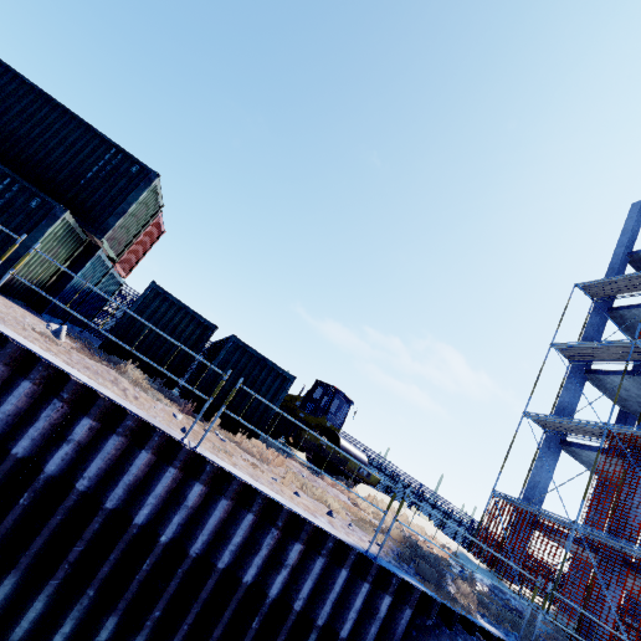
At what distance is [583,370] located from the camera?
21.2m

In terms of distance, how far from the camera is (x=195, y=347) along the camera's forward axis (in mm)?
12370

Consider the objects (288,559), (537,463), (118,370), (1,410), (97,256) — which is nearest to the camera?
(1,410)

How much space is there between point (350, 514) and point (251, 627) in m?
3.97

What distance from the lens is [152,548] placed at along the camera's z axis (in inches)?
245

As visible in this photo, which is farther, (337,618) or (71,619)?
(337,618)

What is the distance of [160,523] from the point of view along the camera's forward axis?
6.35 meters

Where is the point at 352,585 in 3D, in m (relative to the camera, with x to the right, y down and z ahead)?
(0.53, 4.66, 7.34)

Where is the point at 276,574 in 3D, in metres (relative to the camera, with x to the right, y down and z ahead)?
(-0.75, 4.17, 6.83)

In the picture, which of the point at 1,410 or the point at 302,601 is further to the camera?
the point at 302,601

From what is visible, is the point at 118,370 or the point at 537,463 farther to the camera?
the point at 537,463

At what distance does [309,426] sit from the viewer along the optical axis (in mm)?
17034

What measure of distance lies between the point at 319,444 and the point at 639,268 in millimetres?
21908

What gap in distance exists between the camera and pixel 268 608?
674 centimetres

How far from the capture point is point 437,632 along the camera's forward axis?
7.65 m

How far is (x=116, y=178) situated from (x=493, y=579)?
19.2 m

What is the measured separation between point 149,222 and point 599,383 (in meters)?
22.7

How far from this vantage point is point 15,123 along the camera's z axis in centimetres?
1040

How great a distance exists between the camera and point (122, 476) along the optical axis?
20.2ft

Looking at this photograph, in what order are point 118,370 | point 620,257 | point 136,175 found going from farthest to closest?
point 620,257 → point 136,175 → point 118,370

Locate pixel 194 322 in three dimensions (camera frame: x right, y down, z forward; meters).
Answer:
(-3.98, 0.03, 12.35)

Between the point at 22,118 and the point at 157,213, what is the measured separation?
4374 millimetres

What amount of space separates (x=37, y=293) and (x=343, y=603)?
10791mm
